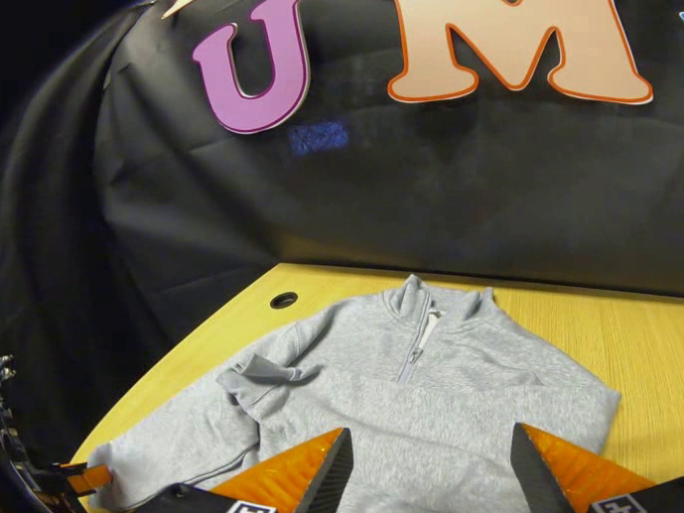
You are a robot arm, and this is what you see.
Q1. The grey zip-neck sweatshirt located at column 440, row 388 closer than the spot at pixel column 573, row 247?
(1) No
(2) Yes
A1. 2

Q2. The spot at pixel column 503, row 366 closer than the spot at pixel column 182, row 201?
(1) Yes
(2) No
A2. 1

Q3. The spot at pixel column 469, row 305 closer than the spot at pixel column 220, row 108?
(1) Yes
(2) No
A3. 1

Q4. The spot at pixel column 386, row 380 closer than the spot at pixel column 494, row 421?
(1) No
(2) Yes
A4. 1

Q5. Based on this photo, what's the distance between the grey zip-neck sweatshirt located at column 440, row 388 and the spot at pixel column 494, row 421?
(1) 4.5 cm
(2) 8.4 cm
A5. 2

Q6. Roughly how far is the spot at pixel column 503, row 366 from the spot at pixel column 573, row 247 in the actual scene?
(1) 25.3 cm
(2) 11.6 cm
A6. 1

